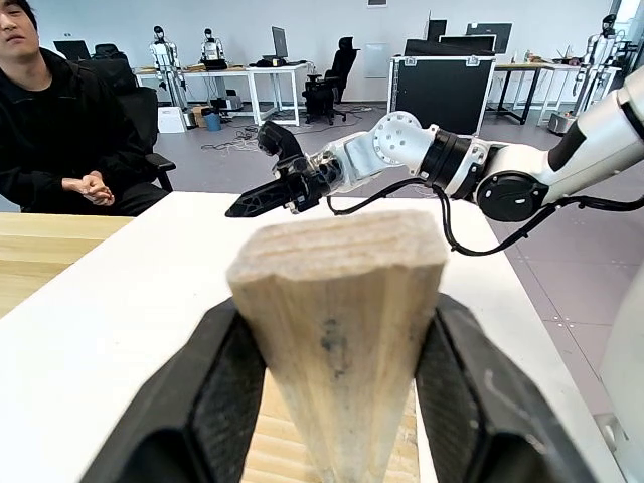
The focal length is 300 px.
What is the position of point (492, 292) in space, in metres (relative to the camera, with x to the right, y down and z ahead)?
(0.210, 0.035, 0.398)

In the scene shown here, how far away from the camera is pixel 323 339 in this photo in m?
0.073

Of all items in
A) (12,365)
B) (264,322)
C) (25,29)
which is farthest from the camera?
(25,29)

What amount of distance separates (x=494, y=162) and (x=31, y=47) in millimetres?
1251

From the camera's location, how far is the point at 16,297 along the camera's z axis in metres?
0.436

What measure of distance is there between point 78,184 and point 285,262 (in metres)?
1.146

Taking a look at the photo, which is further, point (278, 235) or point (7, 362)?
point (7, 362)

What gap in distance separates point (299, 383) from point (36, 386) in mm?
382

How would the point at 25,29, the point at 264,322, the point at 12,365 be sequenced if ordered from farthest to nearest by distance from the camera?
the point at 25,29 → the point at 12,365 → the point at 264,322

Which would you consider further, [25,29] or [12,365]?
[25,29]

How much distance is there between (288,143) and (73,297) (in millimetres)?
359

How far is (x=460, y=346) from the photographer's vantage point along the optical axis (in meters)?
0.062

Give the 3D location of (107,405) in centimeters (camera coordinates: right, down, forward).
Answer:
(-21.8, 13.6, 29.6)

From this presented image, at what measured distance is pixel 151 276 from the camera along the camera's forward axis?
453mm

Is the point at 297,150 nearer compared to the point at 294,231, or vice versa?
the point at 294,231

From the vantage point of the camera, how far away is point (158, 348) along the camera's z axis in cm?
34.8

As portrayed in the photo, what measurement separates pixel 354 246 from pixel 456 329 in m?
0.028

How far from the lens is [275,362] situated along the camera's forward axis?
8.1cm

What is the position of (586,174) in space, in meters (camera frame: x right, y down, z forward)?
(0.229, -0.082, 0.274)

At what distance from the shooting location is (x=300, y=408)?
93 millimetres

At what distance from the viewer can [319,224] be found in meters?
0.077

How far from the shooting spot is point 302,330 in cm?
7.2

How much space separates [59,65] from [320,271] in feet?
4.303
